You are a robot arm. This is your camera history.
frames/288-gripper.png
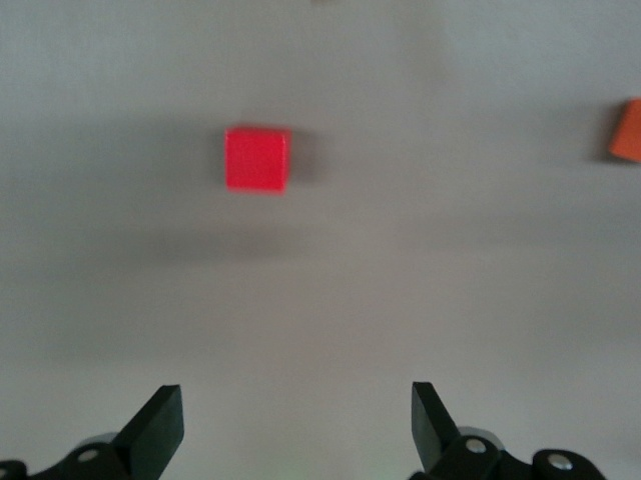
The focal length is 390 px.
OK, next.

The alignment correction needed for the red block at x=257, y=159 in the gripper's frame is 4.4 centimeters left and 11.8 centimeters up.
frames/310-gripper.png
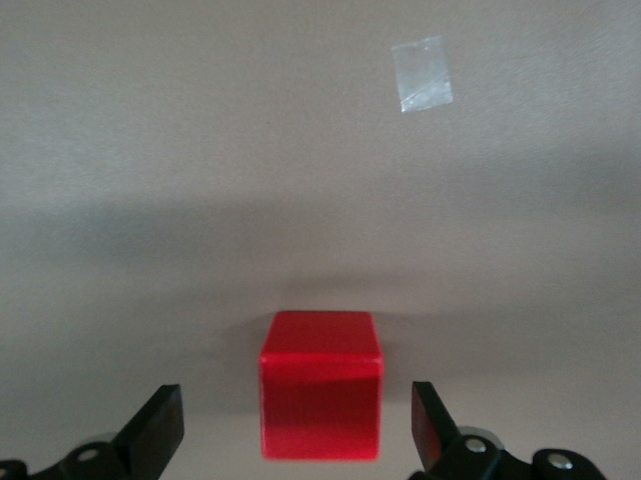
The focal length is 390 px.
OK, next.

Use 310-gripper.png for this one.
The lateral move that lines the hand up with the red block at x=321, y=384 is 0.9 centimeters right.
